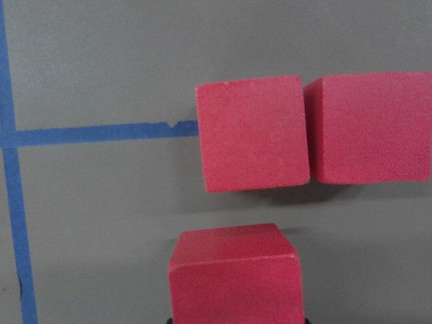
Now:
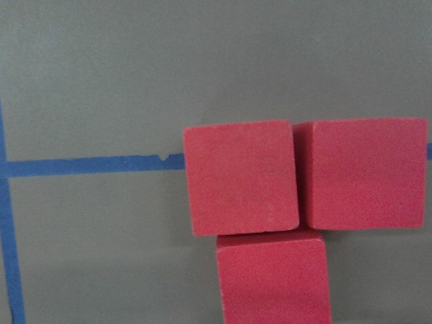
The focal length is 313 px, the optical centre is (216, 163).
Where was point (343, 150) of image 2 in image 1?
[352, 105]
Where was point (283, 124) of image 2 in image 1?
[294, 79]
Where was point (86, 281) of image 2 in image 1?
[96, 250]
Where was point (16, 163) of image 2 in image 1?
[26, 132]
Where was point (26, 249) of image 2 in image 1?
[36, 218]
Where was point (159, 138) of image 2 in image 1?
[168, 106]
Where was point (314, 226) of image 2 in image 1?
[324, 181]
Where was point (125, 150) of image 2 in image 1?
[134, 118]
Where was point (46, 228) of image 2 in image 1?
[56, 197]
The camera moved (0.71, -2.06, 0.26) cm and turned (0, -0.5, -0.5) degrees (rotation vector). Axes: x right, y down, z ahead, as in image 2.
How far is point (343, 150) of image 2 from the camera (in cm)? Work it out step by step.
Match in image 1: (352, 105)
Lens distortion: small
Without the rotation = (352, 105) rotated by (0, 0.5, 0.5) degrees = (356, 106)
Shift in y = 106 - 150 = -44 px
Pixels from centre = 106 - 163 = -57 px
Depth = (focal length · move down - pixels from centre · move ahead) / shift = (313 · (-2.06) - (-57) · 0.26) / (-44) = (-644.78 - (-14.82)) / (-44) = -629.96 / (-44) = 14.3 cm
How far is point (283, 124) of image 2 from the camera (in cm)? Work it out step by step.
Match in image 1: (294, 79)
Lens distortion: small
Without the rotation = (294, 79) rotated by (0, 0.5, 0.5) degrees = (298, 80)
Shift in y = 80 - 124 = -44 px
Pixels from centre = 80 - 163 = -83 px
Depth = (focal length · move down - pixels from centre · move ahead) / shift = (313 · (-2.06) - (-83) · 0.26) / (-44) = (-644.78 - (-21.58)) / (-44) = -623.2 / (-44) = 14.2 cm
